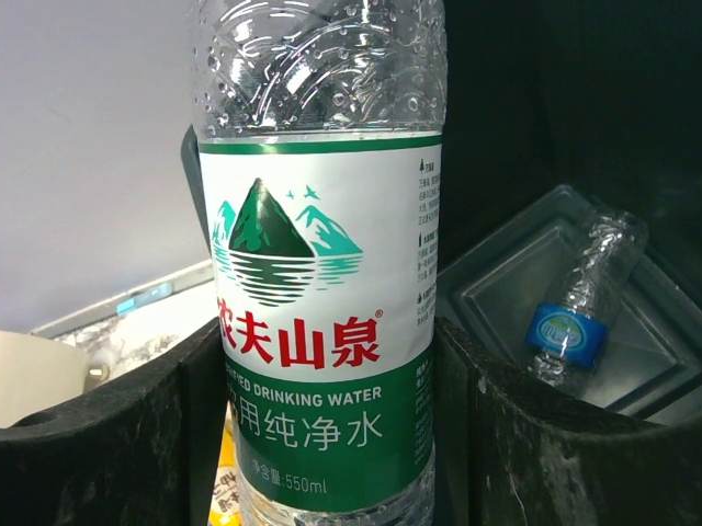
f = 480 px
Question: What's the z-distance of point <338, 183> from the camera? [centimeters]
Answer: It's 9.4 cm away.

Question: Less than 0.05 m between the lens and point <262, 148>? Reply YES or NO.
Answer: NO.

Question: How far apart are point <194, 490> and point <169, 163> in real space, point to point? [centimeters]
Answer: 48.4 cm or so.

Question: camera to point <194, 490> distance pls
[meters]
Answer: I'd estimate 0.108 m.

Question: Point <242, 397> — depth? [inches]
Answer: It's roughly 4.6 in from the lens.

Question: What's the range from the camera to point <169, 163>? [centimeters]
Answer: It's roughly 53.1 cm from the lens.

